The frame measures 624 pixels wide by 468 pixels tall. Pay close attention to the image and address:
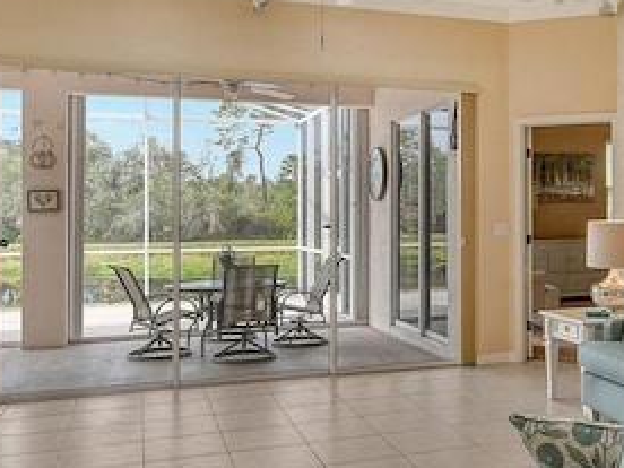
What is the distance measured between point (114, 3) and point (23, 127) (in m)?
1.96

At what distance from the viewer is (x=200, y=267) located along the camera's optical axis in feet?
22.1

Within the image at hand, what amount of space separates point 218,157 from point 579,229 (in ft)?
13.4

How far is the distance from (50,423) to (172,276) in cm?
149

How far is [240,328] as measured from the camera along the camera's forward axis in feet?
23.1

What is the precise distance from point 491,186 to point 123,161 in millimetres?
3105

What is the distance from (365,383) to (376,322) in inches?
104

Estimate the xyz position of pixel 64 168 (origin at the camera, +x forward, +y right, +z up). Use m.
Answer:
(7.68, -2.20, 0.60)

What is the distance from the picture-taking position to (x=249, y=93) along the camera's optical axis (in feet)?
22.2

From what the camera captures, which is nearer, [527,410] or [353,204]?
[527,410]

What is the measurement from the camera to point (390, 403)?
218 inches

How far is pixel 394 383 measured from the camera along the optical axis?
6.21 meters

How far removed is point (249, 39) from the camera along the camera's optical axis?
628 cm

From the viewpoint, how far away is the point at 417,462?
4202 millimetres

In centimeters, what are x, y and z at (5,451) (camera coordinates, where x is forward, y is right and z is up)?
(479, -167, -121)

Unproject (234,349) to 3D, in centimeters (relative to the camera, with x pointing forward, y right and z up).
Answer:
(731, -66, -102)

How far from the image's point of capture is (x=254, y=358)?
7.09m

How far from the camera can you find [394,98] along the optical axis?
8230mm

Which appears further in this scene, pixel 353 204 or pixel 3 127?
pixel 353 204

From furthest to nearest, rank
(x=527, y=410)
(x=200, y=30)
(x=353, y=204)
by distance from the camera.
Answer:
1. (x=353, y=204)
2. (x=200, y=30)
3. (x=527, y=410)

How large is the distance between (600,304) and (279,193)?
303 cm

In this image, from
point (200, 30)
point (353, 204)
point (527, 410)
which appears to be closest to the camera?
point (527, 410)
